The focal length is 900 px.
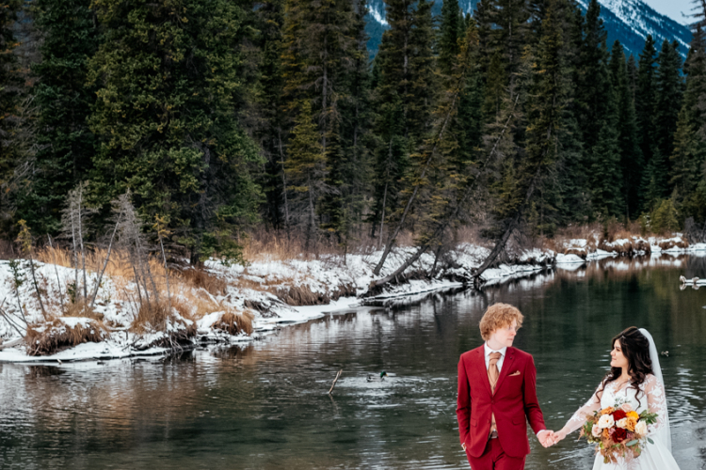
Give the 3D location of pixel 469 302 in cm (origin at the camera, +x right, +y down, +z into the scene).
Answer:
(432, 249, 3370)

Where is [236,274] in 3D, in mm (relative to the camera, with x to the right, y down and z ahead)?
(-3859, 1311, 29985)

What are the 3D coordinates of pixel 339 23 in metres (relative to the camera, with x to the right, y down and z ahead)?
(-0.61, -9.41, 39.57)

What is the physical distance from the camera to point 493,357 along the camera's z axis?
6.36 m

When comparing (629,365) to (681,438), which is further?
(681,438)

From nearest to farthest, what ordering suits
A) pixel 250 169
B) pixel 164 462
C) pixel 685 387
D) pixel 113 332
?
pixel 164 462 < pixel 685 387 < pixel 113 332 < pixel 250 169

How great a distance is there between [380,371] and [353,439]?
212 inches

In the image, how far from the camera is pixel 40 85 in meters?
28.6

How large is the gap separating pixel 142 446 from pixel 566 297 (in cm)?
2480

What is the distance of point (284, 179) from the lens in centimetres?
4014

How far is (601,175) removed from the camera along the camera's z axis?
7531 centimetres

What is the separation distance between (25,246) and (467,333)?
14.1m

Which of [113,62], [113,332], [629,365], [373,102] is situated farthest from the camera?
[373,102]

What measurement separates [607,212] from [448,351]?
57.5m

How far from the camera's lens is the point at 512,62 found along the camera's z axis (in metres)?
59.1

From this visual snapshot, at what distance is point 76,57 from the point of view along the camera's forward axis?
2885cm

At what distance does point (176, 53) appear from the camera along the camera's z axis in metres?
26.2

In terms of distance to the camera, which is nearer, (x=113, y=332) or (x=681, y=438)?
(x=681, y=438)

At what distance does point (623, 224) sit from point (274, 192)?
137ft

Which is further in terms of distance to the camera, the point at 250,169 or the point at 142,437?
the point at 250,169

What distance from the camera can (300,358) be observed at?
66.3 feet

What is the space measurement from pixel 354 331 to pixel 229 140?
7.31m

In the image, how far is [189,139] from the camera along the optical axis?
27161 mm
